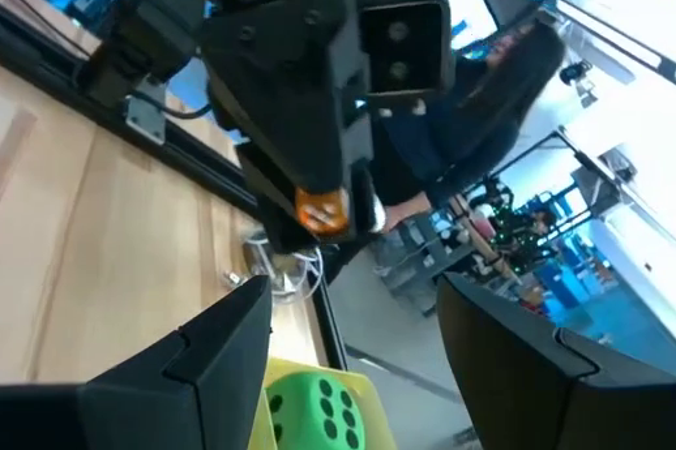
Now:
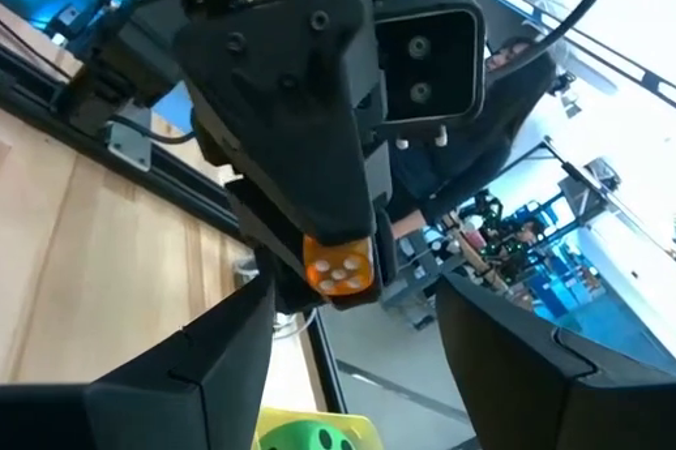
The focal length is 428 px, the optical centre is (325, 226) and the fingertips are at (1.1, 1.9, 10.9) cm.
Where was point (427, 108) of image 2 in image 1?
[404, 83]
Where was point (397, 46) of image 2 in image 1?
[379, 30]
